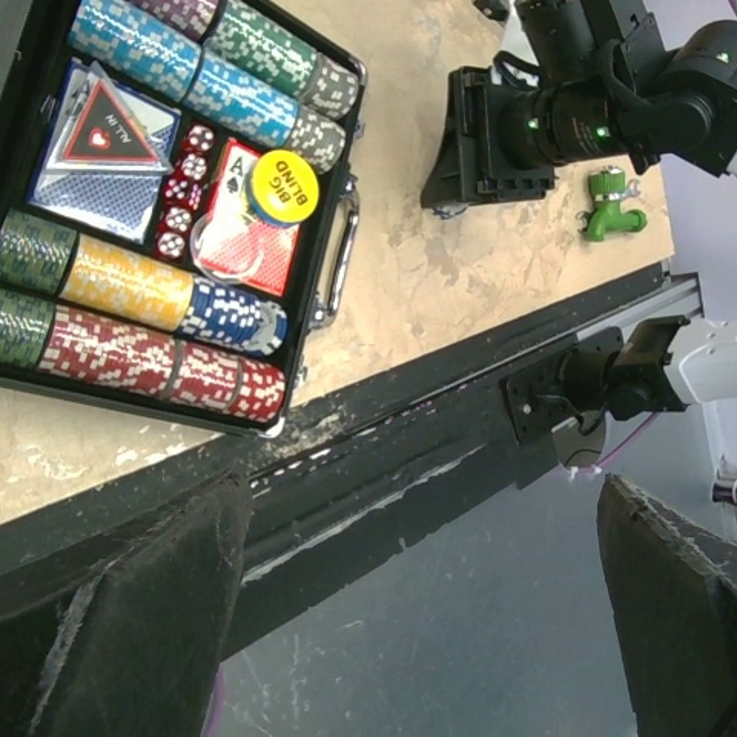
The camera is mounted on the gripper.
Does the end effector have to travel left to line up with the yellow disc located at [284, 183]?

Yes

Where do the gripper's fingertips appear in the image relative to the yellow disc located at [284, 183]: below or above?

Below.

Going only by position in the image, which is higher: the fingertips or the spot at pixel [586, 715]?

The fingertips.

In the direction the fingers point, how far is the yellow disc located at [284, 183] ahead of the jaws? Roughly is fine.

Roughly 32 cm.

